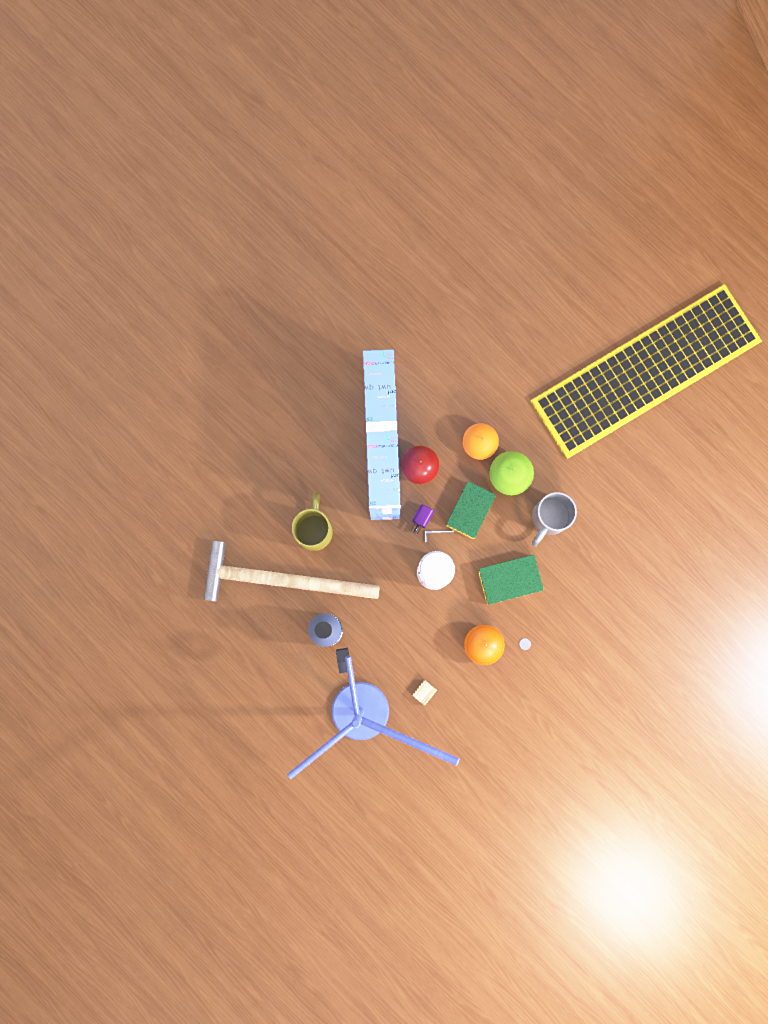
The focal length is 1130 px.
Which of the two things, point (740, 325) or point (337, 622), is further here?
point (740, 325)

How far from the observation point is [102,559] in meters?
2.10

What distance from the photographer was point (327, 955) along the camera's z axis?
202.7 cm

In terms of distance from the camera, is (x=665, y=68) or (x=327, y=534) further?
(x=665, y=68)

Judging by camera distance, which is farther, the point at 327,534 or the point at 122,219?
the point at 122,219

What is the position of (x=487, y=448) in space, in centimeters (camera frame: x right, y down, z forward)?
(19.0, -11.7, 206.5)

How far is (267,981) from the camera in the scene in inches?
79.65

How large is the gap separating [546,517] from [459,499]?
16.9 cm

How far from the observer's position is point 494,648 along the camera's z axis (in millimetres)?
2019

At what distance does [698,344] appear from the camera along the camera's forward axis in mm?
2123

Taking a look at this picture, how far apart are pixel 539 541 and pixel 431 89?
91.3cm

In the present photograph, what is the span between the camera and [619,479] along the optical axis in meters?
2.11

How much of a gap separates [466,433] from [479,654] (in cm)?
40.6

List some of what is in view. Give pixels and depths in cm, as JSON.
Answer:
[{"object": "sponge", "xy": [470, 510], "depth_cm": 208.0}]

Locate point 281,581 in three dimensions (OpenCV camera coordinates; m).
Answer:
(-0.189, 0.128, 2.073)

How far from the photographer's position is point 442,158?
218.2 centimetres

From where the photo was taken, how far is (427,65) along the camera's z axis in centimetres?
220.1

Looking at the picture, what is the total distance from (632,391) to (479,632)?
21.25 inches
